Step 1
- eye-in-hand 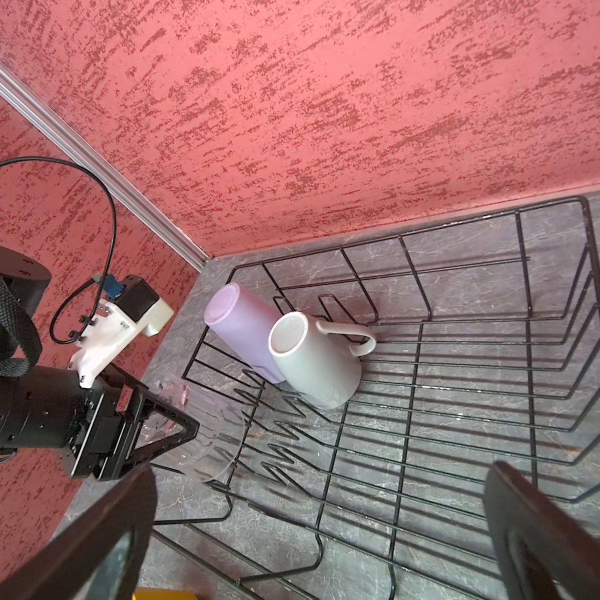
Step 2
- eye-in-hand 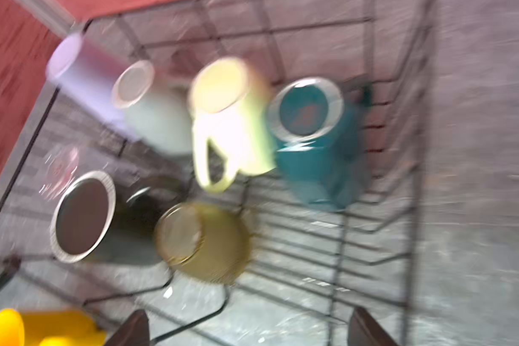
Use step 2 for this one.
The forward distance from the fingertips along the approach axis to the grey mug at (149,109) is 9 inches.
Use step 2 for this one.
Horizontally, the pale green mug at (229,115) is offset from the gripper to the left.
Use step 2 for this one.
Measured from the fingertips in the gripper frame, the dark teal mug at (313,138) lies 2 inches right, 1 inch up and 4 inches forward.
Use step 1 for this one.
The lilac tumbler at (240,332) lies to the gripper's left.
